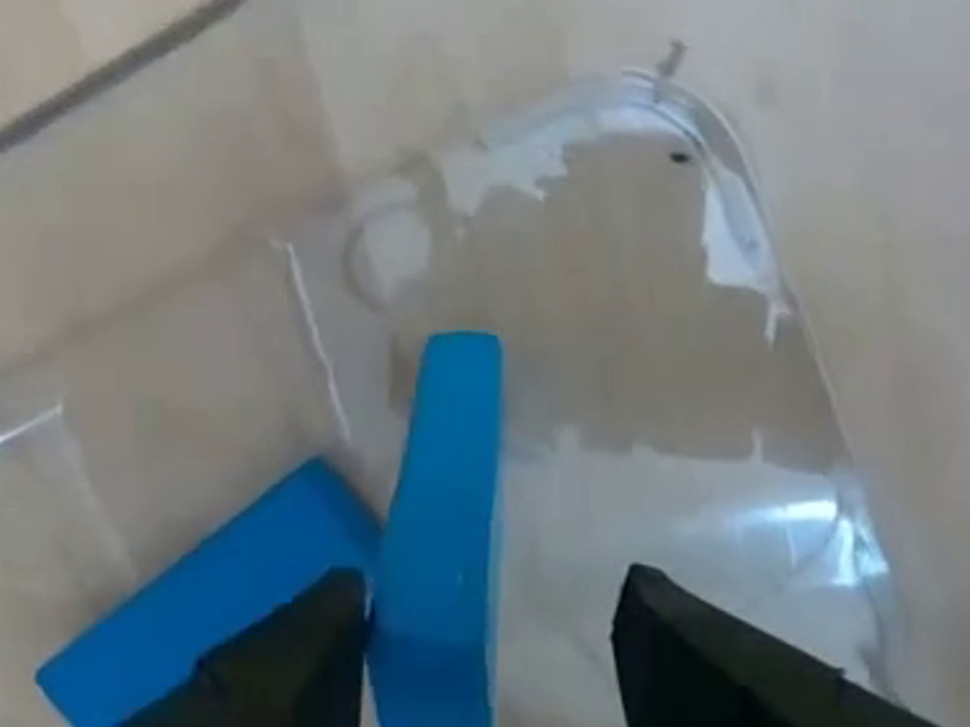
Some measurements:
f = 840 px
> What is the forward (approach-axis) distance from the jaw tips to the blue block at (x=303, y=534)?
6.2 cm
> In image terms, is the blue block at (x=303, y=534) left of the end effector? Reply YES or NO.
YES
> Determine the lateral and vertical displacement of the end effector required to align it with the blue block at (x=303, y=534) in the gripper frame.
left by 3.6 cm and down by 2.2 cm
